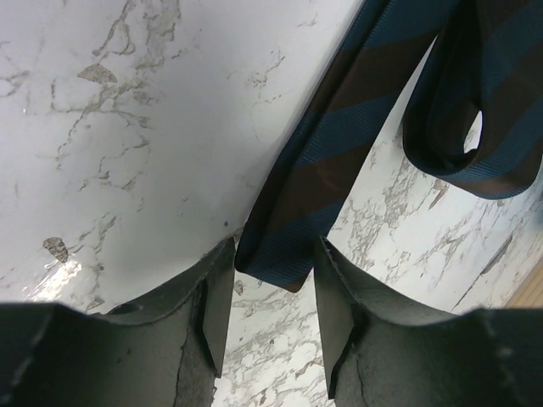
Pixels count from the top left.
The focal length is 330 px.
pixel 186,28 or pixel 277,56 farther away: pixel 277,56
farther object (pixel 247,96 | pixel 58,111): pixel 247,96
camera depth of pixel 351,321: 2.6 inches
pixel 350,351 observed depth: 2.7 inches
